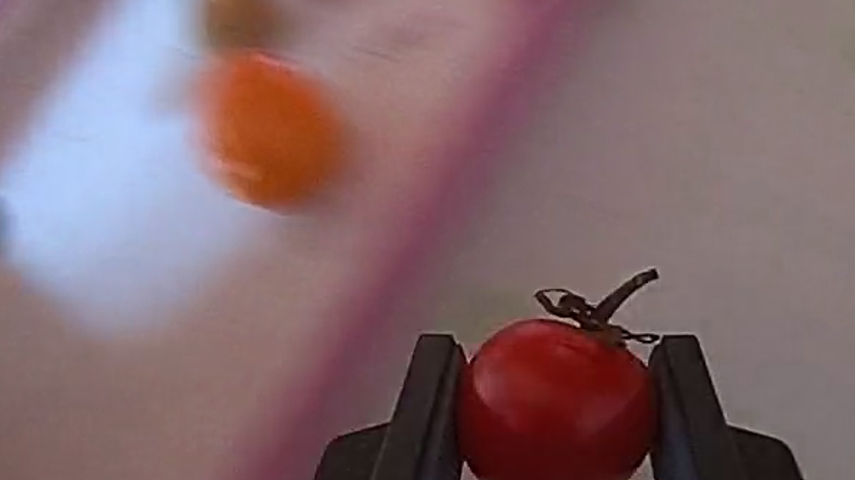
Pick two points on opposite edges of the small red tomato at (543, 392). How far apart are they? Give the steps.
Actual span ≈ 2.5 cm
Endpoints: (459, 392), (654, 392)
Span in pixels = 654 − 459 = 195 px
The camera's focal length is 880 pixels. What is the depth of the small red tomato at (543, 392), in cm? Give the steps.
Distance = focal length × actual span ÷ span in pixels = 880 × 2.5 ÷ 195 = 11.3 cm
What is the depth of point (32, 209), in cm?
24.1
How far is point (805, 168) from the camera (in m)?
0.20
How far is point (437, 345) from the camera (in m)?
0.11
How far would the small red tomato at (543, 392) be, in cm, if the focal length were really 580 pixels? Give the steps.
Distance = focal length × actual span ÷ span in pixels = 580 × 2.5 ÷ 195 = 7.4 cm
